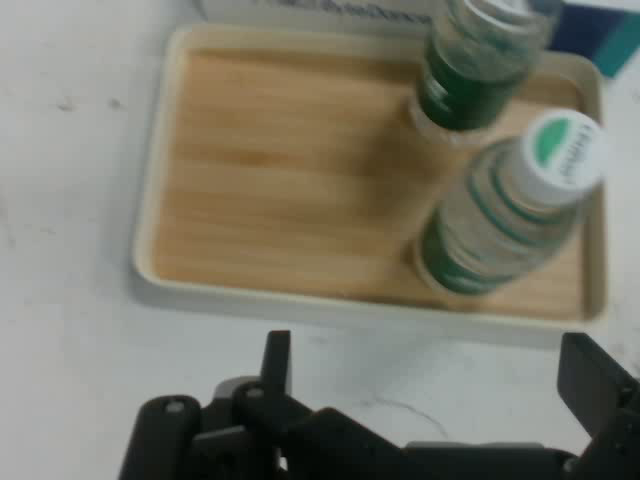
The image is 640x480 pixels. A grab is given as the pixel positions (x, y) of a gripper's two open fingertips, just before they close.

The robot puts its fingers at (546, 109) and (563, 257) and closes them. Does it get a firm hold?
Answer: Yes

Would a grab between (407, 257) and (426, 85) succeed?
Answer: No

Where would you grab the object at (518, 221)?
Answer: [[523, 97], [576, 259]]

